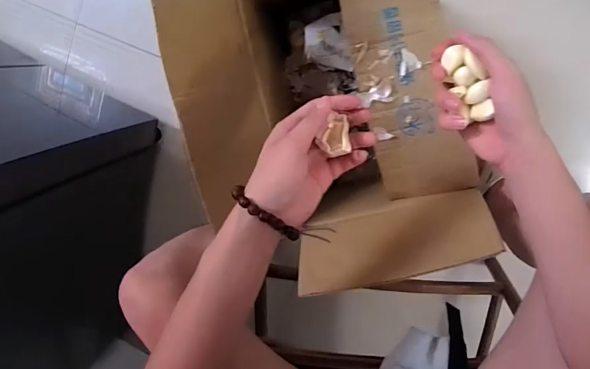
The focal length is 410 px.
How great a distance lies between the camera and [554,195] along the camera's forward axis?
297 millimetres

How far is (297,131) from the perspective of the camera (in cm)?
36.4

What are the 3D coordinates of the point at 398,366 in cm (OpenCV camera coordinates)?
(12.5, 25.4, 50.4)

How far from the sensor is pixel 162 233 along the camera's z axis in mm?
1074

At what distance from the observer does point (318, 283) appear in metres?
0.509

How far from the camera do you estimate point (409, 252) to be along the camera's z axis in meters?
0.490

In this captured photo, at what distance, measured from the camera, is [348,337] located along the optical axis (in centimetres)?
102.9

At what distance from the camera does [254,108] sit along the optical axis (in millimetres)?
567

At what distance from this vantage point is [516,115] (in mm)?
310

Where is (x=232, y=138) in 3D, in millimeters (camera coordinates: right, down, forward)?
(-85, -59, 543)

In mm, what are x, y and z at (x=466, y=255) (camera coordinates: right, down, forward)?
(202, 92, 457)

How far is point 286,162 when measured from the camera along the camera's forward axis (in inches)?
14.19

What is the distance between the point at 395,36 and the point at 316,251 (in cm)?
30.7
